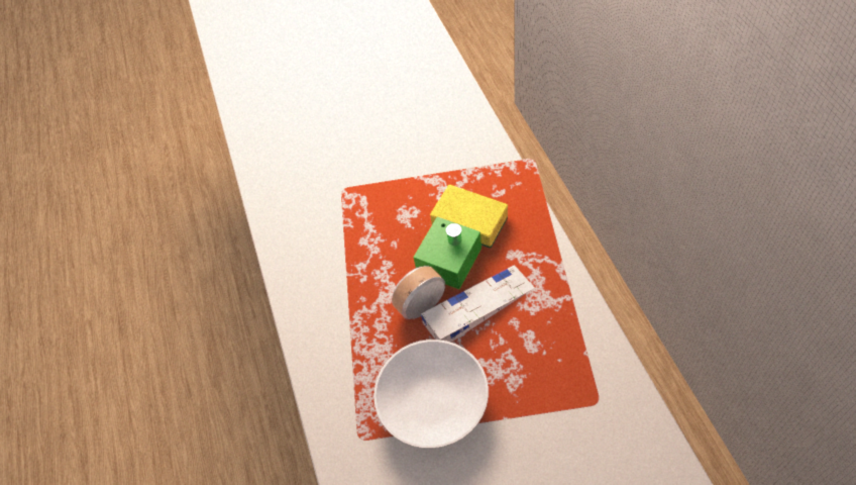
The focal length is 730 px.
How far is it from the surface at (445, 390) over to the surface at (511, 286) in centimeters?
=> 20 centimetres.
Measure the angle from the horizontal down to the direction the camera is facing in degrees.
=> 55 degrees.
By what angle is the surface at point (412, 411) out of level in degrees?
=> 3 degrees.
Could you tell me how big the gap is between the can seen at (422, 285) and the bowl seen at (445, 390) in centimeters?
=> 5 centimetres.
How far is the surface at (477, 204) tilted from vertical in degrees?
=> 90 degrees.
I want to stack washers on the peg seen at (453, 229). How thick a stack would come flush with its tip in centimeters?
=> 3 centimetres.
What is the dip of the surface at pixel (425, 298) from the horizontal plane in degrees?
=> 90 degrees.
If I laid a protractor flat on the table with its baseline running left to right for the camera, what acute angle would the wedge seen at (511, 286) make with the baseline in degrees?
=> 33 degrees.
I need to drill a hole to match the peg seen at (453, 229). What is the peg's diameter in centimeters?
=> 2 centimetres.
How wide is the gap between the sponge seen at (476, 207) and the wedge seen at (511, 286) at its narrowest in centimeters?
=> 5 centimetres.
